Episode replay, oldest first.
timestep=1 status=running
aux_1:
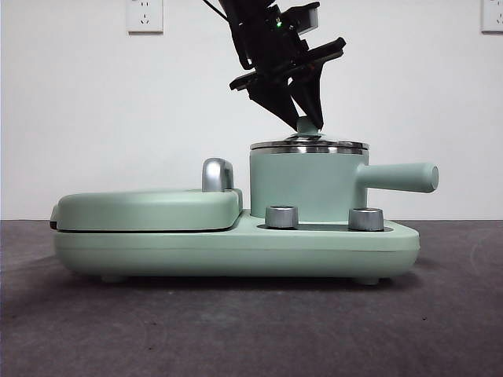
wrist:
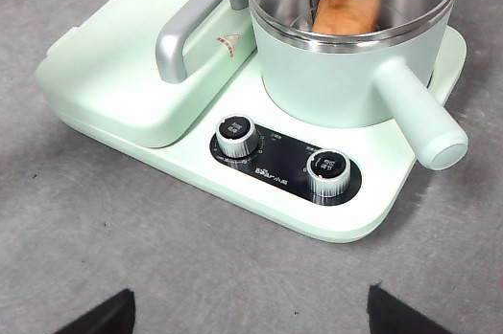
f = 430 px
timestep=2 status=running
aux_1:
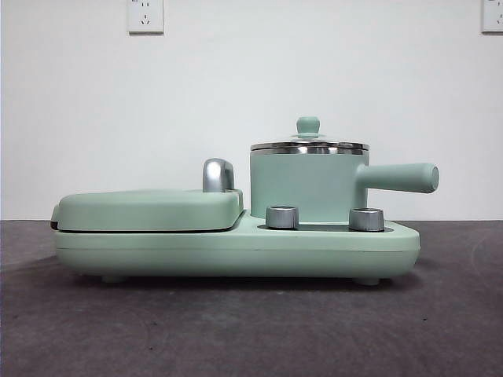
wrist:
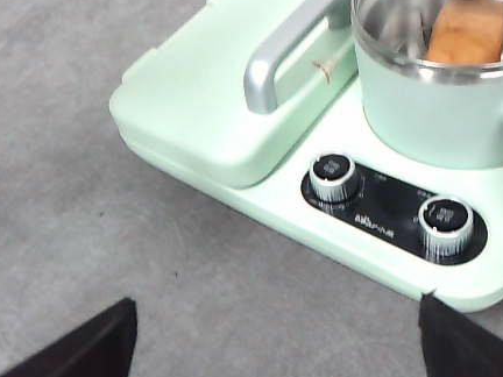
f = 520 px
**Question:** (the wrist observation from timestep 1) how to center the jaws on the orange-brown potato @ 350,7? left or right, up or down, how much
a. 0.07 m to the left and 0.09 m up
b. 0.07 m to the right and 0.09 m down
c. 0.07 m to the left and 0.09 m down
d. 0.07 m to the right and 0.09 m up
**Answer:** d. 0.07 m to the right and 0.09 m up

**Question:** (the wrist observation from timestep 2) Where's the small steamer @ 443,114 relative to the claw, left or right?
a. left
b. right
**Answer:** b. right

